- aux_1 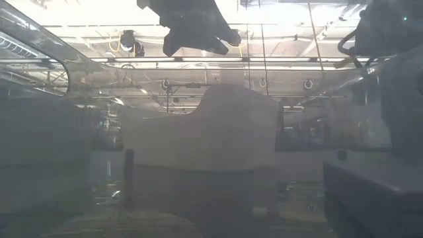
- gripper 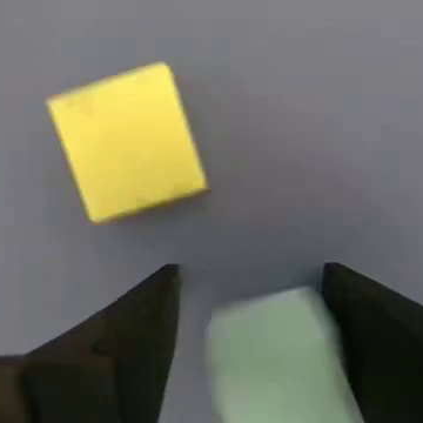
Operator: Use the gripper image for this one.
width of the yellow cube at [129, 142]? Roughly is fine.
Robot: Somewhere near 3 centimeters.
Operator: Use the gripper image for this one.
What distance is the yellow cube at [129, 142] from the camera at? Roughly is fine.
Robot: 9 centimeters or so.
